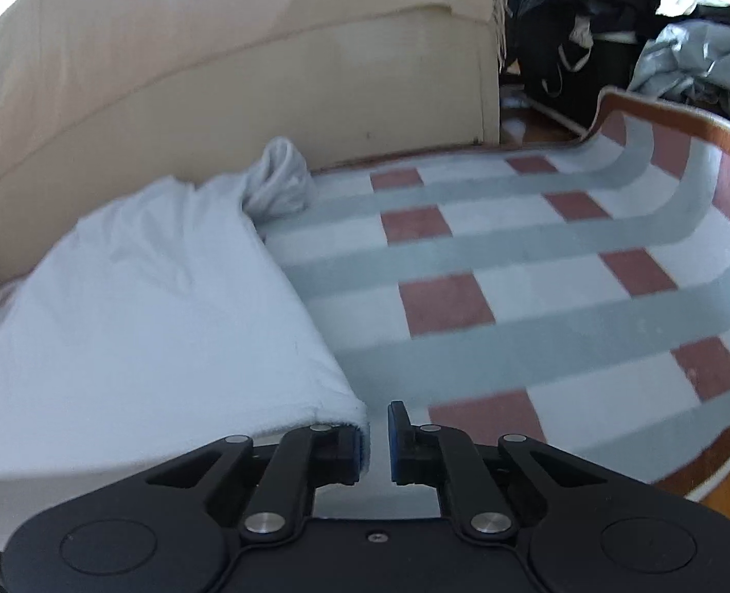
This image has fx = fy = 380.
Find the distance between the spot at <279, 213> and the camera. Roughly 47.0 cm.
Could you estimate how far the spot at <674, 238> is from the camera? Depth: 31.7 cm.
From the camera's point of view, is the spot at <236, 481> or the spot at <387, 254> farther away? The spot at <387, 254> sits farther back.
What's the straight distance from the spot at <236, 481> over to the spot at <387, 254>? I get 31.2 cm.
Are the camera and the spot at <199, 492> separated by more than 11 cm? Return a boolean. False
How far is the spot at <217, 155> from where the picture was taken? I'd estimate 55.0 cm.
Does the spot at <256, 214> sit beyond the 20 cm mark from the camera? Return a boolean. True
